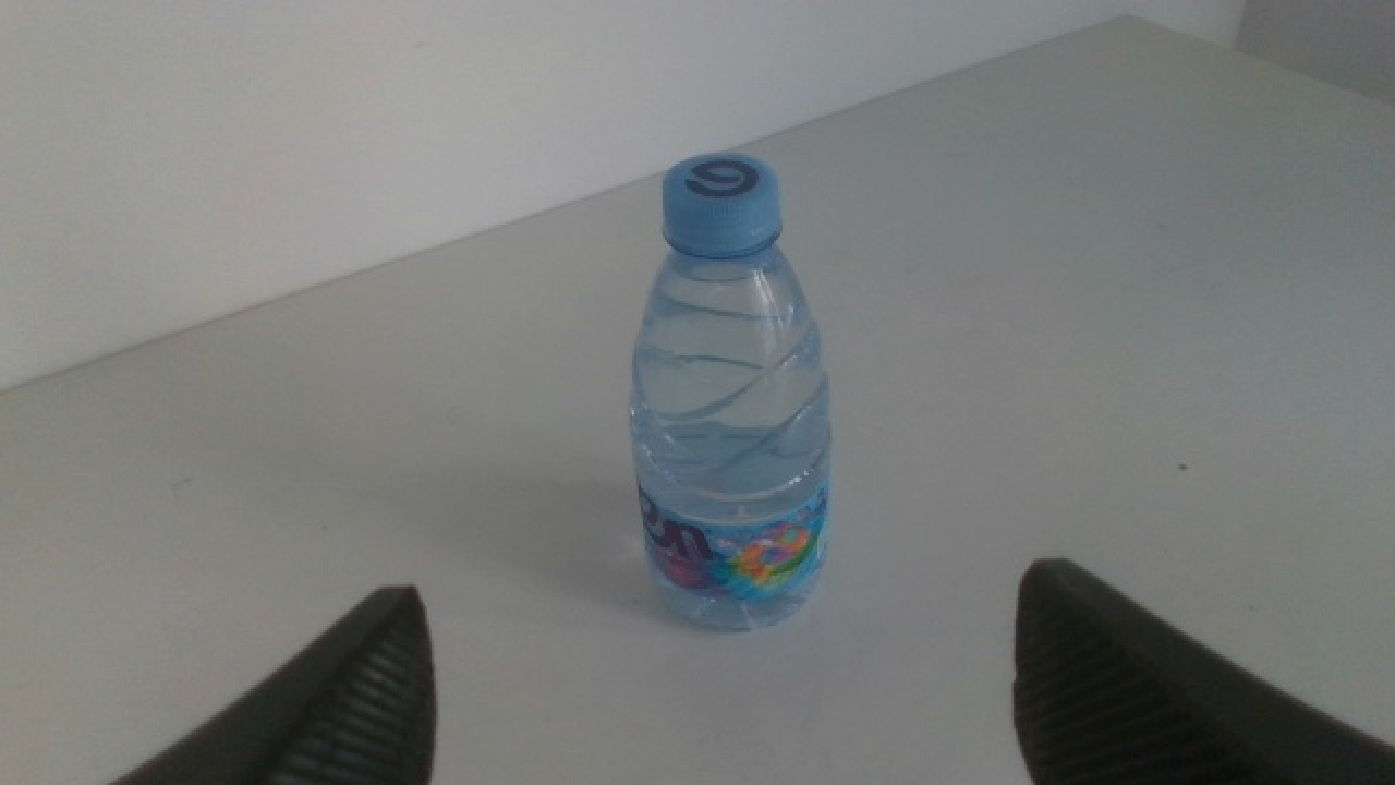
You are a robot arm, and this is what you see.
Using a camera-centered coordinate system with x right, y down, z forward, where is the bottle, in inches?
(0.4, 0.0, 11.2)

